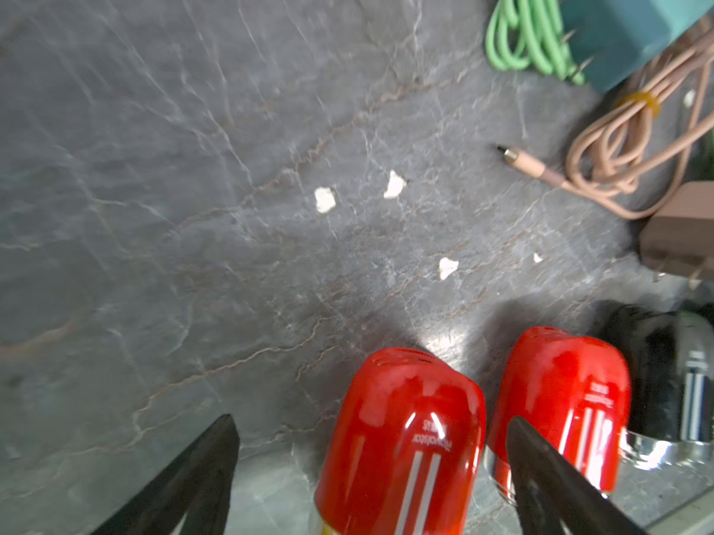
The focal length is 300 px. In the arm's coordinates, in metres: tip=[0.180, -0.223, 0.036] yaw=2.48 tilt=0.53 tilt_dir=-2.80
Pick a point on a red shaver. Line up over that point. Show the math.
Red shaver: pixel (401, 417)
Where the gripper would land: (373, 433)
Gap right in the picture ≈ 0.007 m
Gap up in the picture ≈ 0.006 m
Picture right, in the arm's axes = (cos(yaw), sin(yaw)) = (cos(2.48), sin(2.48)) = (-0.789, 0.614)
Picture up, in the arm's axes = (-sin(yaw), cos(yaw)) = (-0.614, -0.789)
Move = gap right · picture right + gap up · picture up = 0.007 · (-0.789, 0.614) + 0.006 · (-0.614, -0.789) = (-0.009, 0.000) m
New position = tip + move = (0.180, -0.223) + (-0.009, 0.000) = (0.171, -0.223) m
Distance to move = √((-0.009)² + 0.000²) = 0.009 m
Lined up to begin with (within 0.02 m)? 0.009 < 0.02, so yes
